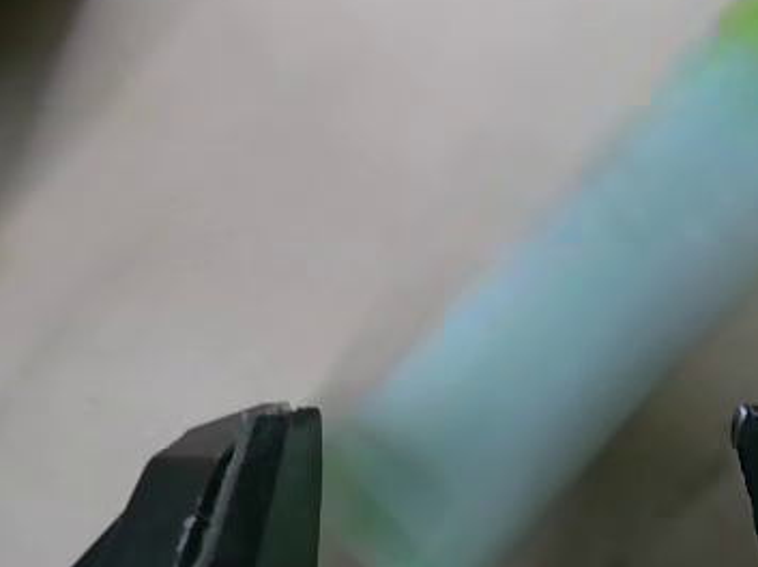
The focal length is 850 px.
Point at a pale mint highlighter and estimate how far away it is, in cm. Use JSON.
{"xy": [452, 454], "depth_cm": 8.9}
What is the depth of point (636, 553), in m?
0.096
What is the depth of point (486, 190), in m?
0.112
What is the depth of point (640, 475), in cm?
9.9
